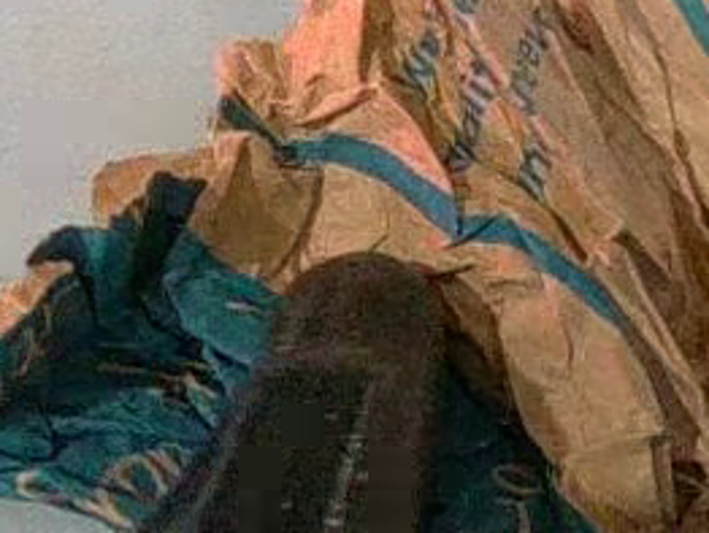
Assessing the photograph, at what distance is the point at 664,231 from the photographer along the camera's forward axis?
0.379 ft

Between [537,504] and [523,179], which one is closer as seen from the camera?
[537,504]

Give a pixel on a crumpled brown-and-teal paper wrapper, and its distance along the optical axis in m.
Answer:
(623, 285), 0.104 m

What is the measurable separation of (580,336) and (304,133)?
0.137 ft

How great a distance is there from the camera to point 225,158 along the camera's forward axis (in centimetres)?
11.5

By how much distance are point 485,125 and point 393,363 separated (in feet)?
0.147

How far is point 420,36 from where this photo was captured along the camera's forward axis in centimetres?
12.4

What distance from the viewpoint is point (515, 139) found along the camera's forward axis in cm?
11.6

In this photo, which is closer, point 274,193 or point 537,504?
point 537,504

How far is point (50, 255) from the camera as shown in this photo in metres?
0.112

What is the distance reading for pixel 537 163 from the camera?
11.4cm

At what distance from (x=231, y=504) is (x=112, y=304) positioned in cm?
4.5

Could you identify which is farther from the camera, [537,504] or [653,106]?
[653,106]

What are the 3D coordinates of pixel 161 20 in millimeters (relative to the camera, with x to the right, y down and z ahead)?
(-23, -30, 140)

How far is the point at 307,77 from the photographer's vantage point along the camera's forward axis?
12.7cm

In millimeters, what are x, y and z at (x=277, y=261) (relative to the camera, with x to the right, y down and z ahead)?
(-7, -1, 113)

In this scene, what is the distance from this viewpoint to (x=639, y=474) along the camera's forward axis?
8.9 centimetres

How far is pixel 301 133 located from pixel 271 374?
0.153ft
